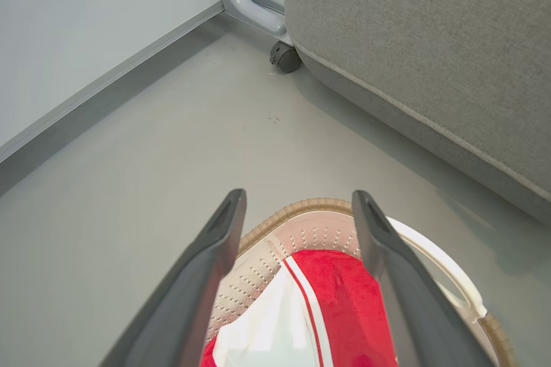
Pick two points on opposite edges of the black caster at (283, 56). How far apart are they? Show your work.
Actual size ≈ 6.1 cm
Edge pixels: (273, 46), (296, 69)
Apparent size = √((296 - 273)² + (69 - 46)²) = 33 px
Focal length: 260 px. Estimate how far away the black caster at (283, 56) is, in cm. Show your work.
Distance from the camera = focal length · actual size / apparent size = 260 · 6.1 / 33 = 48.1 cm
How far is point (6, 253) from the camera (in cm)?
38.1
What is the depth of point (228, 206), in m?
0.095
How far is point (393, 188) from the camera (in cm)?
40.2
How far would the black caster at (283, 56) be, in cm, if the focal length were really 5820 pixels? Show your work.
Distance from the camera = focal length · actual size / apparent size = 5820 · 6.1 / 33 = 1075.8 cm
